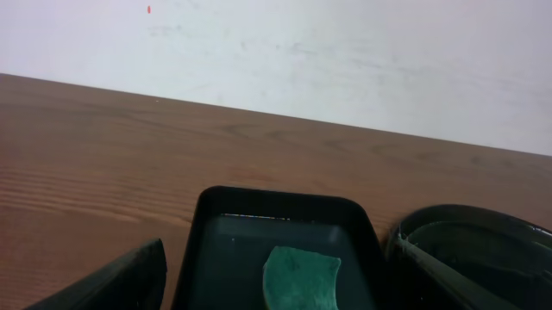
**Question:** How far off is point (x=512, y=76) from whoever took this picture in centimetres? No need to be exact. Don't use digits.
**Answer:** Sixty centimetres.

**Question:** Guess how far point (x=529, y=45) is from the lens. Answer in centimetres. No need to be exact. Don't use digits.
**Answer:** Fifty-seven centimetres.

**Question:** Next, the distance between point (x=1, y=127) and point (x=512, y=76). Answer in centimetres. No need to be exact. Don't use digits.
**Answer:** Ninety-four centimetres.

